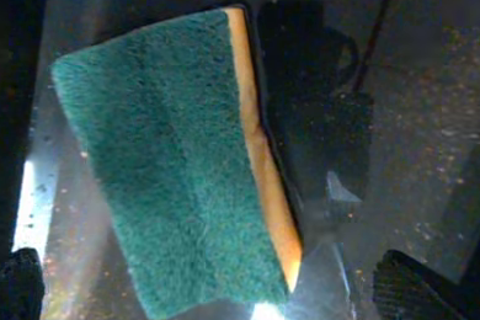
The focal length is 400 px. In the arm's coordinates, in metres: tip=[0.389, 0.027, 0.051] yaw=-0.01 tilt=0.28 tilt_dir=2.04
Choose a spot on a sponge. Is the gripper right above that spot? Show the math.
Sponge: at (158, 91)
Where the gripper would land: (216, 229)
Error right in the image ~ -0.016 m
Error up in the image ~ 0.040 m
Image right, in the arm's axes = (cos(yaw), sin(yaw)) = (cos(-0.01), sin(-0.01)) = (1.000, -0.010)
Image up, in the arm's axes = (-sin(yaw), cos(yaw)) = (0.010, 1.000)
Move = error right * image right + error up * image up = -0.016 * (1.000, -0.010) + 0.040 * (0.010, 1.000) = (-0.016, 0.040) m
Target = tip + move = (0.389, 0.027) + (-0.016, 0.040) = (0.373, 0.067) m
Length of the move = sqrt((-0.016)**2 + 0.040**2) = 0.043 m
Lined up (within 0.02 m)? 0.043 >= 0.02, so no
